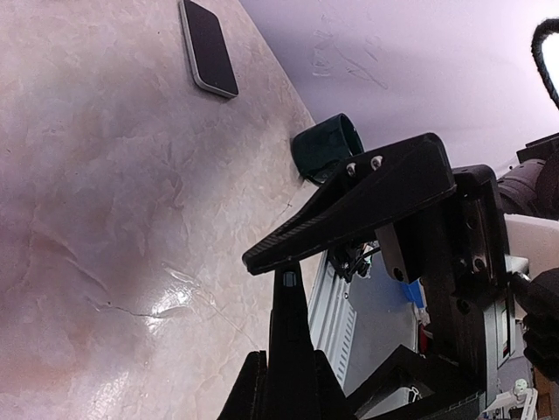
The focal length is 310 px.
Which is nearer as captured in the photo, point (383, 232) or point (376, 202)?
point (376, 202)

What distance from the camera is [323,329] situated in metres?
0.39

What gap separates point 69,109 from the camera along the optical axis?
7.06 inches

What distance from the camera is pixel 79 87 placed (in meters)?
0.19

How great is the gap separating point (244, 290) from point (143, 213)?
0.407ft

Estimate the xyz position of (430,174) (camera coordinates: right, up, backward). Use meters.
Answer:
(0.051, 0.012, -0.097)

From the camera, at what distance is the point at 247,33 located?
1.474 ft

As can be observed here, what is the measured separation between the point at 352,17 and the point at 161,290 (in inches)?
22.07

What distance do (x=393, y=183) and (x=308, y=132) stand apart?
362 millimetres

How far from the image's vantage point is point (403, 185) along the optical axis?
9.8cm

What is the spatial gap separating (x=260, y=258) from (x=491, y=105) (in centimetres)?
65.1

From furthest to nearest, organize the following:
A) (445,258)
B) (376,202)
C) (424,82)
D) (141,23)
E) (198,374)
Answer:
(424,82), (141,23), (198,374), (445,258), (376,202)

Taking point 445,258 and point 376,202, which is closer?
point 376,202

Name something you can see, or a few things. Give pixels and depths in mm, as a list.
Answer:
- black phone case [210, 51]: 333 mm
- metal rail [337, 306]: 433 mm

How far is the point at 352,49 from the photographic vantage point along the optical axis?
537 millimetres

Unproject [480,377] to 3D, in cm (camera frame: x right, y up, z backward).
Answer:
(9.4, -7.8, -10.8)

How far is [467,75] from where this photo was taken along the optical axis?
1.629ft

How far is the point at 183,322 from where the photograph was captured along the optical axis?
0.22 metres
